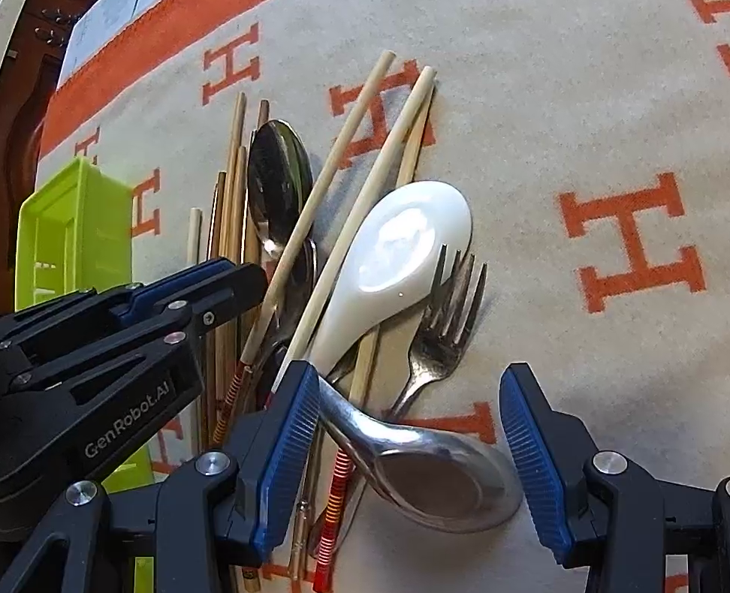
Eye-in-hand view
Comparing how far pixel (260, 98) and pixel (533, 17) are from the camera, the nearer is pixel (533, 17).
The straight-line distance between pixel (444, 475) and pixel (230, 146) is seven inches.
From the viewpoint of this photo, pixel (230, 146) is nine inches away.
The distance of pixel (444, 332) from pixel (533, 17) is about five inches.
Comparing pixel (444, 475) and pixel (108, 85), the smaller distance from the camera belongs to pixel (444, 475).
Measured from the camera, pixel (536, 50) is six inches away.
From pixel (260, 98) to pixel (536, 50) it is six inches.
